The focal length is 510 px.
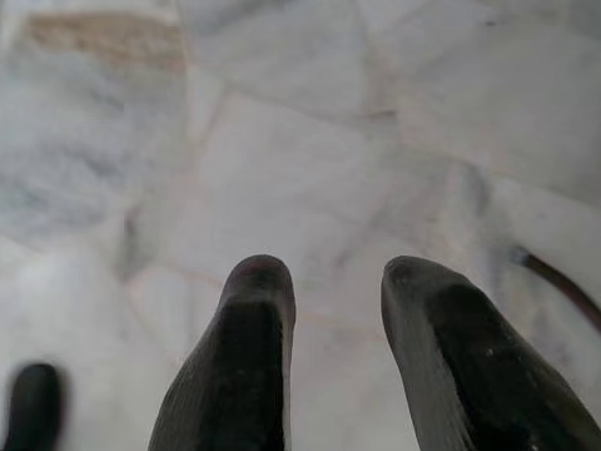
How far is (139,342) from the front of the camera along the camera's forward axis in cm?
65.7

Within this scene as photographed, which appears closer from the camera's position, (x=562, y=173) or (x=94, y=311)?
(x=94, y=311)

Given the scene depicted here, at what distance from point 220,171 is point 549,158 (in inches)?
21.25

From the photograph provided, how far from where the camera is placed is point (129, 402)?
635mm

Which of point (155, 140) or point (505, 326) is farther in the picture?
point (155, 140)

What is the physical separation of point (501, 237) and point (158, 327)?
51.4 cm

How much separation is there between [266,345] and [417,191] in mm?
722

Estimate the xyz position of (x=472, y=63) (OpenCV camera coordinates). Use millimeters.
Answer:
(291, -273, 870)

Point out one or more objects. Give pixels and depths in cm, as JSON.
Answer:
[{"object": "table leg", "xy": [585, 310], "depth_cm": 74.8}]

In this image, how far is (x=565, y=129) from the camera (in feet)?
2.854

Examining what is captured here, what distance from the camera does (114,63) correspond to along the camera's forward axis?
2.558ft

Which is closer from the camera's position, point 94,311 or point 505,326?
point 505,326

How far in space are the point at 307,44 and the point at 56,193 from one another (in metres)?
0.452

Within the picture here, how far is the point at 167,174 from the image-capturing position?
72.7cm

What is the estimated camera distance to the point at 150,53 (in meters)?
0.791

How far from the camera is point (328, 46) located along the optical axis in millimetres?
840

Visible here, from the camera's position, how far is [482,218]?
77.2cm

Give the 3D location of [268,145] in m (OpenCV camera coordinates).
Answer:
(-0.047, -0.117, 0.753)
